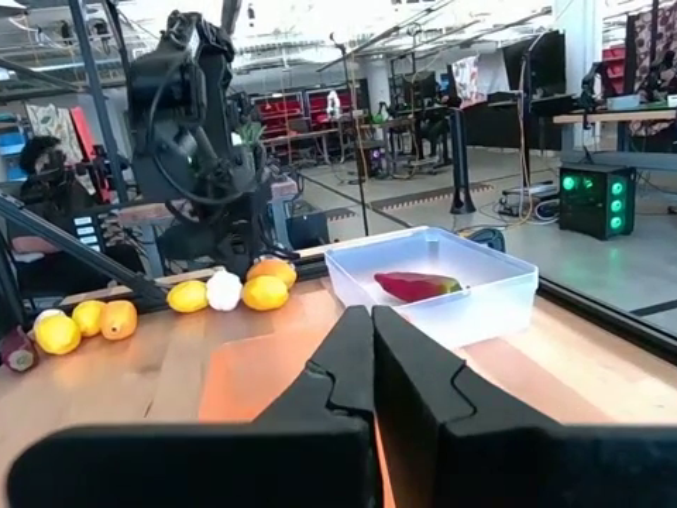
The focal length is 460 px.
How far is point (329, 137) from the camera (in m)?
5.100
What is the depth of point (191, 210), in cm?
55.3
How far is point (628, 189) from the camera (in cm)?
315.9
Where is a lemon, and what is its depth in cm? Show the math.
Location: (186, 298)
Edge pixels: (167, 297), (206, 297)
Span in pixels = 206 − 167 = 39 px
Physical span ≈ 6.0 cm
Distance from the camera = focal length × physical span ÷ span in pixels = 460 × 6.0 ÷ 39 = 70.8 cm
